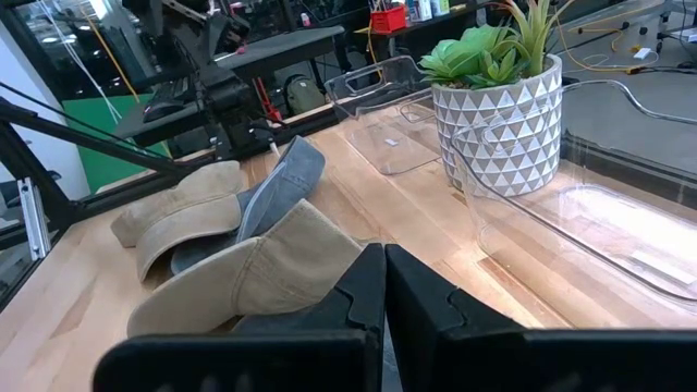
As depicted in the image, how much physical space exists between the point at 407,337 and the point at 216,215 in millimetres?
376

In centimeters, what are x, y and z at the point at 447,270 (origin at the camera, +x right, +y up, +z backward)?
(8.5, -6.7, -32.2)

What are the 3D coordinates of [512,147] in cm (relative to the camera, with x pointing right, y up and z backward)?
(16.0, 5.0, -35.7)

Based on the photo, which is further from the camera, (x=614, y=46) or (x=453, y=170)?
(x=614, y=46)

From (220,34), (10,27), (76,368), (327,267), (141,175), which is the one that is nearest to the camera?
(327,267)

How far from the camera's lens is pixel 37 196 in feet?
2.058

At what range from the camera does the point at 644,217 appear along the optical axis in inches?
12.37

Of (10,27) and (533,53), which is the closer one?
(533,53)

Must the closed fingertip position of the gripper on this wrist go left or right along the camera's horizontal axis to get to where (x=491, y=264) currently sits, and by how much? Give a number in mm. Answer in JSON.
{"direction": "right", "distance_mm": 112}

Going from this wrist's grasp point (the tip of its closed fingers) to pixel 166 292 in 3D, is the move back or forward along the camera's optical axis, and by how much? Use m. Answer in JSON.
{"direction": "forward", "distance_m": 0.137}

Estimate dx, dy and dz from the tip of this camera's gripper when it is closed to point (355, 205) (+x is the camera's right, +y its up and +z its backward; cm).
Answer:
(-0.8, 0.8, -35.3)

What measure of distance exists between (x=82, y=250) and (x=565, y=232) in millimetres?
670

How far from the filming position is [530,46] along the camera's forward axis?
1.125 feet

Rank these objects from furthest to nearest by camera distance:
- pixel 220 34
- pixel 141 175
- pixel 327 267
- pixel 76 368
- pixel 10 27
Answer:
pixel 10 27 > pixel 141 175 > pixel 220 34 > pixel 76 368 > pixel 327 267

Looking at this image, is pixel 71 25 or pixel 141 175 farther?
pixel 71 25

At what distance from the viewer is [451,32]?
2720 mm

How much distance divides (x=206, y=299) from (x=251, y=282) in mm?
39

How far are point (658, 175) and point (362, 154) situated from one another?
0.360 m

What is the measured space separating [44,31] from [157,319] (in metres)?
4.005

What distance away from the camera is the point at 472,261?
0.324m

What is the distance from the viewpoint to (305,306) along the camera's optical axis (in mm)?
261

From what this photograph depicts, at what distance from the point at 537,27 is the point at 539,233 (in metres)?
0.196

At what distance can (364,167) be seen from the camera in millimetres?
552

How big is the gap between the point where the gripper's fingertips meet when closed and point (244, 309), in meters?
0.208

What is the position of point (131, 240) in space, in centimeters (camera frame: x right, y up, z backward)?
(-31.2, -6.0, -49.4)

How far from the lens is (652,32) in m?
3.241

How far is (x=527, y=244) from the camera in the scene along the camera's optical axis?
32.4 cm
